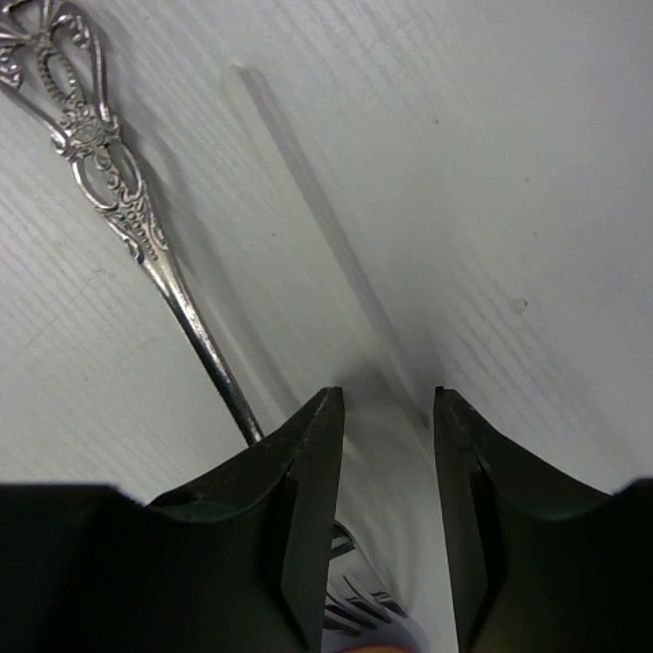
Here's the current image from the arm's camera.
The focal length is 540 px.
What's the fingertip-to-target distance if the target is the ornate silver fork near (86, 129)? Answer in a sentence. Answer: The ornate silver fork near (86, 129) sits 0.100 m from the gripper's fingertips.
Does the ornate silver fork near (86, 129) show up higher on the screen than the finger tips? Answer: Yes.
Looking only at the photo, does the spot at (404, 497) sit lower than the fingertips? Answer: Yes.
